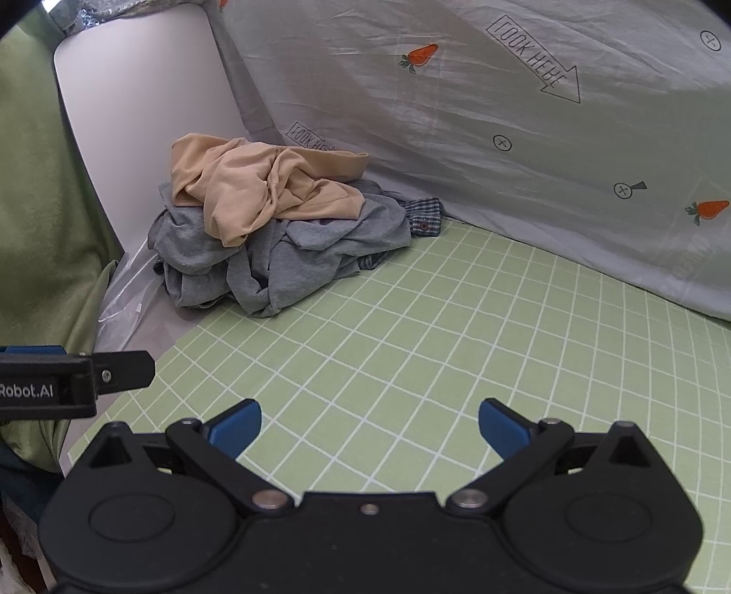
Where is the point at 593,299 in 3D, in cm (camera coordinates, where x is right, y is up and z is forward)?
(29.4, 2.2, 38.0)

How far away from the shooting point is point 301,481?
0.862ft

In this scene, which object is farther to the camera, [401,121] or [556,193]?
[401,121]

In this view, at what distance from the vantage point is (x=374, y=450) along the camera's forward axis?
279mm

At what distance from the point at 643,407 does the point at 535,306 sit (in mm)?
184

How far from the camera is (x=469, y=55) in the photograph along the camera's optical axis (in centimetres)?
34.7

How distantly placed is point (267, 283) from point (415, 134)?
34.0cm

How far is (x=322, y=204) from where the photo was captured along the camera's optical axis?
0.455m

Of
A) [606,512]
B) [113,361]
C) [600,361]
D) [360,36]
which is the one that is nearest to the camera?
[606,512]

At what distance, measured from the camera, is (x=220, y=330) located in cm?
42.7

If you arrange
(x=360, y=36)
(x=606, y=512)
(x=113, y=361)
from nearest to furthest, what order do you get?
(x=606, y=512) → (x=113, y=361) → (x=360, y=36)

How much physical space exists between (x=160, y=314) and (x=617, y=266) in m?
0.713

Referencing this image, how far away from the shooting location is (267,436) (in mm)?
300

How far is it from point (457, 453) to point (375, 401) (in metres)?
0.094

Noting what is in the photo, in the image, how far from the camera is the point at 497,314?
386 mm

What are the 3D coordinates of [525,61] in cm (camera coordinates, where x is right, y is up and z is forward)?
(19.3, 31.9, 30.3)

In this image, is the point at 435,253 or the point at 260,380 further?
the point at 435,253

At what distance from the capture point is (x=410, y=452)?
274 millimetres

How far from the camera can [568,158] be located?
374mm

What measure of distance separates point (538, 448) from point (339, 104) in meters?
0.644

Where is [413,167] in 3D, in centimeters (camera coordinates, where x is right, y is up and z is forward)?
(7.3, 26.3, 55.5)

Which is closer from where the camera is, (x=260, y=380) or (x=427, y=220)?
(x=260, y=380)

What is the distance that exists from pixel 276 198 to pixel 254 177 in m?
0.040
